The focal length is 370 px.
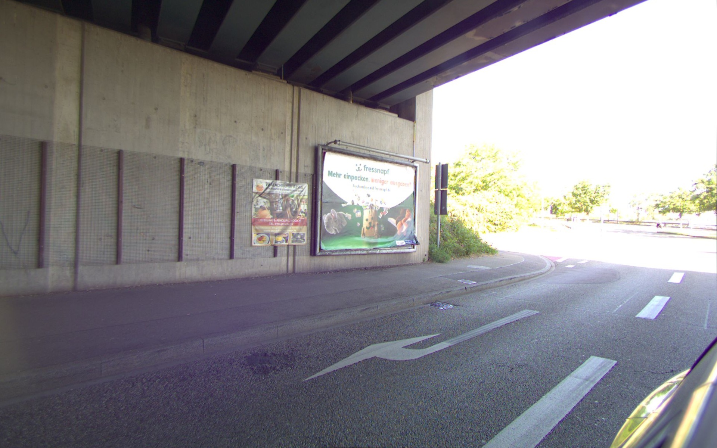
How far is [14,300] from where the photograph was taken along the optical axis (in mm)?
5418

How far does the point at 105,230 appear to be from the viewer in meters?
6.59

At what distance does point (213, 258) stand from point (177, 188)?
1.56 metres

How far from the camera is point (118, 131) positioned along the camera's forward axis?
6711 mm

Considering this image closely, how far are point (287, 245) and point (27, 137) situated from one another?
5.11 meters

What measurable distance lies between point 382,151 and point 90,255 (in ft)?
22.7

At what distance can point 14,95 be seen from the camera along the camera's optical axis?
5811 millimetres

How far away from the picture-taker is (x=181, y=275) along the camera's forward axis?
24.4 feet

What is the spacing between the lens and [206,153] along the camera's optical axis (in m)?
7.71

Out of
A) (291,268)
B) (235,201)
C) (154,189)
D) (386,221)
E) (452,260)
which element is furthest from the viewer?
(452,260)

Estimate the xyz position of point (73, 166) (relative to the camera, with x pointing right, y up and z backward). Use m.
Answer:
(-4.78, 0.88, -6.32)

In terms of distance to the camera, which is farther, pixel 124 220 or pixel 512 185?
pixel 512 185

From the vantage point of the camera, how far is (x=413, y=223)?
11651mm

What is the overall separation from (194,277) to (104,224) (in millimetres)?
1868

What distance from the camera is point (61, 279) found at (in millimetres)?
6233

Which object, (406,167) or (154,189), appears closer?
(154,189)

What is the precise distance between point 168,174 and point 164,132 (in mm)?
795

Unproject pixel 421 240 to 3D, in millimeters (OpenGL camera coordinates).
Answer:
(2238, -659, -12226)

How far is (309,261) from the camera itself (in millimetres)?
9378

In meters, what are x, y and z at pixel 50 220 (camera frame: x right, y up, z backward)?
(-5.00, 0.00, -6.11)

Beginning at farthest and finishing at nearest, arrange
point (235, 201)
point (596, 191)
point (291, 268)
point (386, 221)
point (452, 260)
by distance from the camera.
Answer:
1. point (596, 191)
2. point (452, 260)
3. point (386, 221)
4. point (291, 268)
5. point (235, 201)

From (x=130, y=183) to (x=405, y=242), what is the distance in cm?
735
